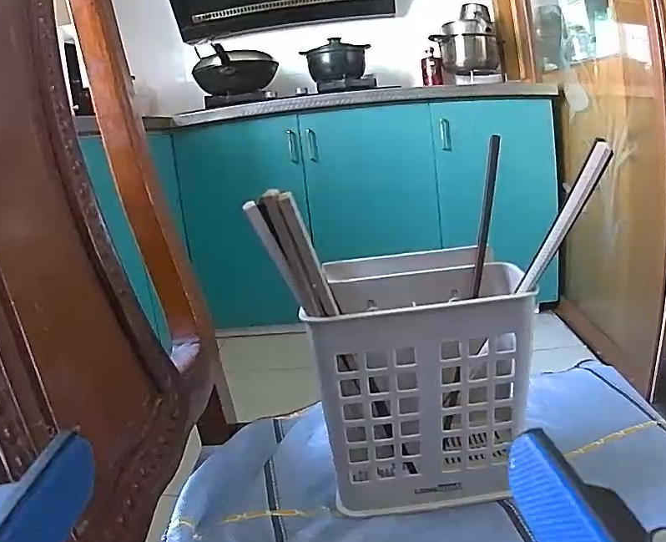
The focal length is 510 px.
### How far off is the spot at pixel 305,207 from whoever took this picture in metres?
1.6

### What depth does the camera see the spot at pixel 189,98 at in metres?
2.0

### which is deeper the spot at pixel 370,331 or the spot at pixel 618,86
spot at pixel 618,86

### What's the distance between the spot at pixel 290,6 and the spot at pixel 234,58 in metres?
0.4

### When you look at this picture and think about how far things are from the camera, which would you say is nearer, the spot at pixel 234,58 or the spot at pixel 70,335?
spot at pixel 70,335

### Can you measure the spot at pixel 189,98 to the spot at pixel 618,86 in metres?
1.6

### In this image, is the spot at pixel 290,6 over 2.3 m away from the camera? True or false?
false

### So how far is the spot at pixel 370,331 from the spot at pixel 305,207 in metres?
1.4

